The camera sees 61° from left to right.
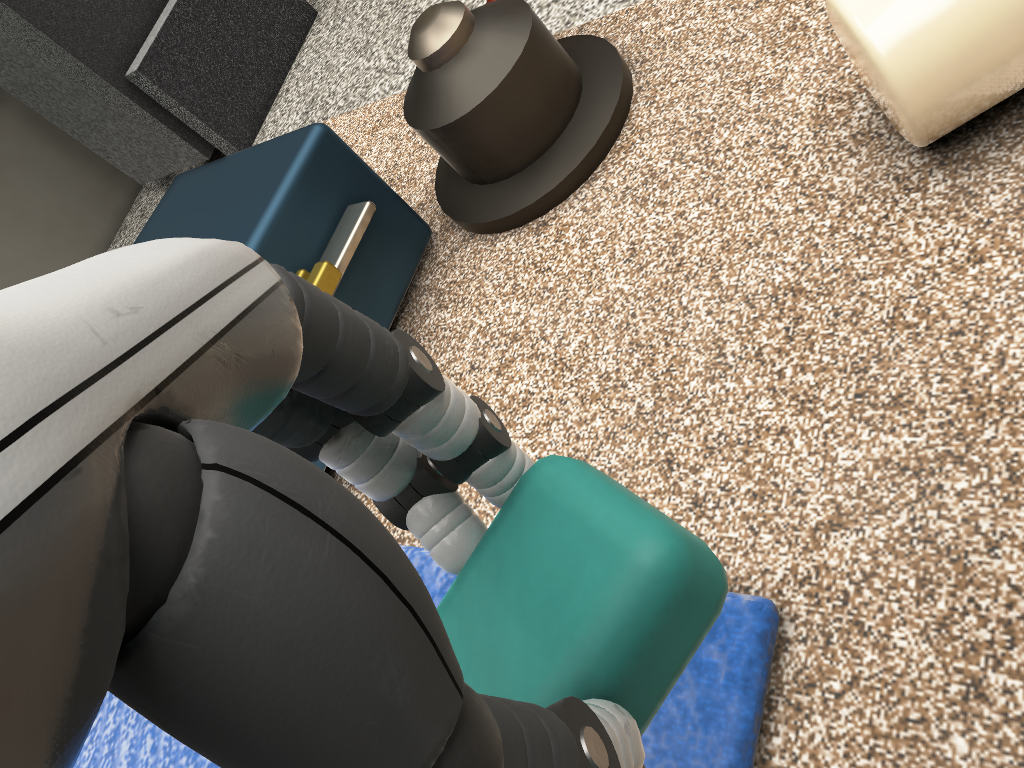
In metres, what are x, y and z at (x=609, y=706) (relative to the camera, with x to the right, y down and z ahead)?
(0.017, 0.056, 0.151)

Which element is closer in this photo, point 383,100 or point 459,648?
point 459,648

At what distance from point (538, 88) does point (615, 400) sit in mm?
199

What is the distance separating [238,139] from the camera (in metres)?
2.07

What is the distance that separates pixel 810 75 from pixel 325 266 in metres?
0.27

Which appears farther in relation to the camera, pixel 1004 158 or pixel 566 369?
pixel 566 369

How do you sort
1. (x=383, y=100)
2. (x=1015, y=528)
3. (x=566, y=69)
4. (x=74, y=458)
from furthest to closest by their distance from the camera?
(x=383, y=100) → (x=566, y=69) → (x=1015, y=528) → (x=74, y=458)

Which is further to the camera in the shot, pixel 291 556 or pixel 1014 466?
pixel 1014 466

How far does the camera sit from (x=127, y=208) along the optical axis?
244.2 centimetres

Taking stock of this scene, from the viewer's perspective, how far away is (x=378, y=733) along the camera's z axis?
9.0 cm

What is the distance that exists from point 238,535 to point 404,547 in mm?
371

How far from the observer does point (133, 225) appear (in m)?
2.36

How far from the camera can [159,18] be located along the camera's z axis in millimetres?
1984

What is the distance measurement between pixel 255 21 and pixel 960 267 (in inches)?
83.25

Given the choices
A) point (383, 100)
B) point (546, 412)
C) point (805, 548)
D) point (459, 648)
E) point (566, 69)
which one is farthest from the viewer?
point (383, 100)

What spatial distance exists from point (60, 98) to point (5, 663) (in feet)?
7.63

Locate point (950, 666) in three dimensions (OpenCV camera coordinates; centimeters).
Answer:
(14.1, 9.1, 27.9)

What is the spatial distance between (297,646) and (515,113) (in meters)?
0.46

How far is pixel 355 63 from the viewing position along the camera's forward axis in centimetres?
194.6

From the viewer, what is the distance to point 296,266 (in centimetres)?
50.1

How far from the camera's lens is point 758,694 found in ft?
0.99

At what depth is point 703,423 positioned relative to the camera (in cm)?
38.2

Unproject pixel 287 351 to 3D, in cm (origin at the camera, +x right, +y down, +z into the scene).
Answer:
(-3.0, -0.4, 11.8)
